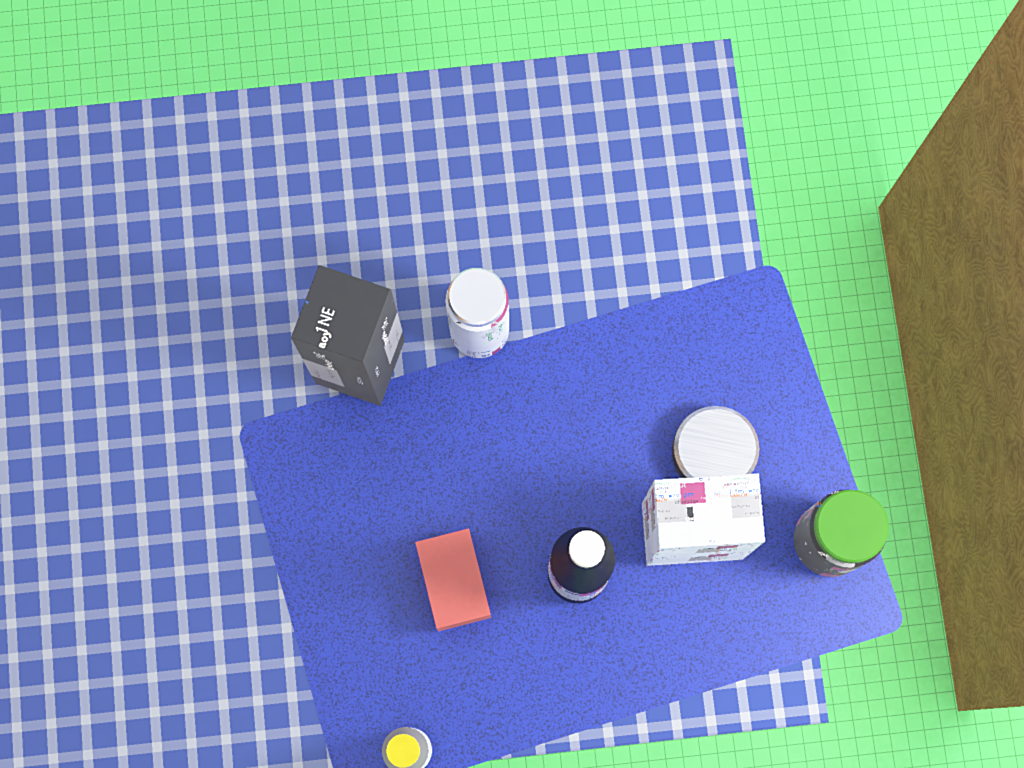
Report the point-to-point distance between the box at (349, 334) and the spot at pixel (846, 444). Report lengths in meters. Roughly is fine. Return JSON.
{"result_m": 1.1}

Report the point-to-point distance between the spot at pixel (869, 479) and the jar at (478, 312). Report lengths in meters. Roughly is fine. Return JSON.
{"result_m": 1.0}

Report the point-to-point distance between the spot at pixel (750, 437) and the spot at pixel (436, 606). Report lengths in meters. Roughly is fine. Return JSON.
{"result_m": 0.4}

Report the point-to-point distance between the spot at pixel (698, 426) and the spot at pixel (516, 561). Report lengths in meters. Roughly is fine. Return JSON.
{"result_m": 0.2}

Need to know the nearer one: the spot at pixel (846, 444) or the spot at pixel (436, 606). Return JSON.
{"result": "spot at pixel (436, 606)"}

